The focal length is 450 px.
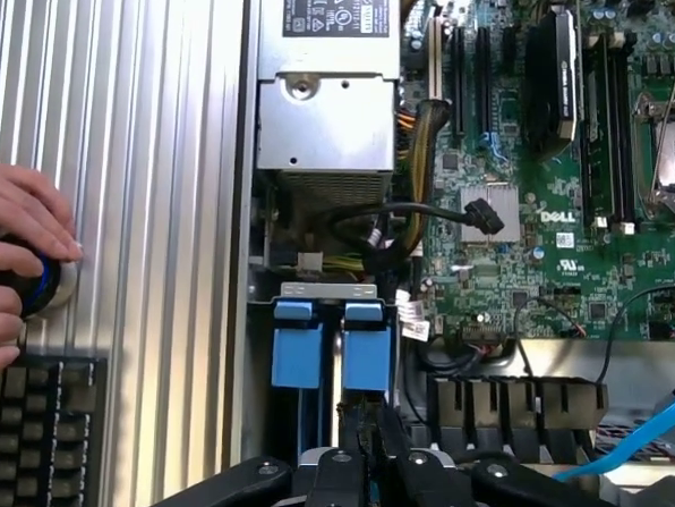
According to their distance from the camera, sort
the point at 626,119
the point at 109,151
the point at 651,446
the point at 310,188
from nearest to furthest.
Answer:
the point at 310,188 < the point at 651,446 < the point at 626,119 < the point at 109,151

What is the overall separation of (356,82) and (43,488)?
35.2 cm

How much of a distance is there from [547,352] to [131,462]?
34.4 cm

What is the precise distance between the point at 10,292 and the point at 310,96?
267 mm

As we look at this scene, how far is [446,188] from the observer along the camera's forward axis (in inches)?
13.82

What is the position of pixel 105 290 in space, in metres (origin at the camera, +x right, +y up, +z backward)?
(-0.195, -0.031, -0.371)

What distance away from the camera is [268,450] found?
242 millimetres

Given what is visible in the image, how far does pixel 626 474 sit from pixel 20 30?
58.0cm

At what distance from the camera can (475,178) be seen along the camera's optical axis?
0.351 metres

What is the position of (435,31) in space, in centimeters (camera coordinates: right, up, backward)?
(7.7, 17.6, -35.1)

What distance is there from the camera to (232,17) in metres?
0.400

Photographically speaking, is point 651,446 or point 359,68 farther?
point 651,446

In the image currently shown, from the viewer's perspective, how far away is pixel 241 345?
191mm

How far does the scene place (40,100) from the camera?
1.289 feet

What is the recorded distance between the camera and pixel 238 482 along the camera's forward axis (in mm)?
95

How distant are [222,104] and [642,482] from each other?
1.314 ft

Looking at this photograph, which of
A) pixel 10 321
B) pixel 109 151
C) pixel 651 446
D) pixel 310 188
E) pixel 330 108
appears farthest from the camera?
pixel 109 151

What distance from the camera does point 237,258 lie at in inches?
7.68

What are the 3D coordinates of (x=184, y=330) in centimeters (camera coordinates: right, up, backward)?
(-12.7, -6.4, -36.7)

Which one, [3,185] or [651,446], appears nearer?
[651,446]

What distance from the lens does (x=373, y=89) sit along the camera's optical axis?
8.16 inches

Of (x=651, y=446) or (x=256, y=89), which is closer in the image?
(x=256, y=89)

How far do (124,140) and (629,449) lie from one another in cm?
41.7
